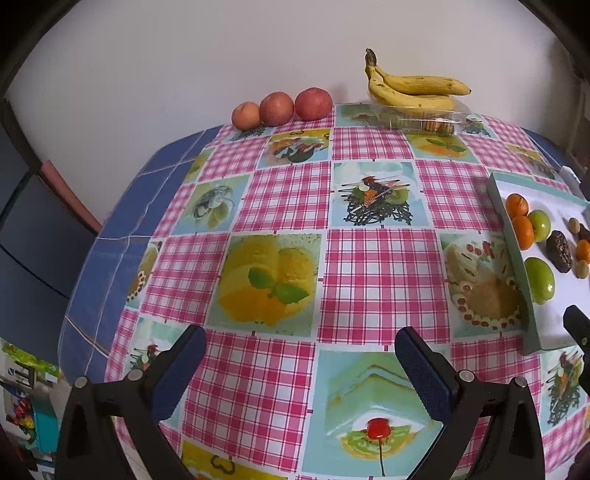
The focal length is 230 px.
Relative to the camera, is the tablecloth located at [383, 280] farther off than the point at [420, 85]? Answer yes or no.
No.
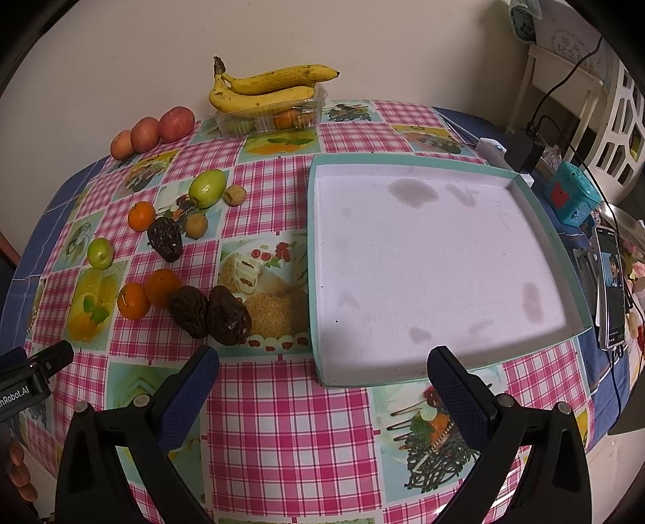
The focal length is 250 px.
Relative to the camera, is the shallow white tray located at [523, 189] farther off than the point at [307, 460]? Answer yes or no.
Yes.
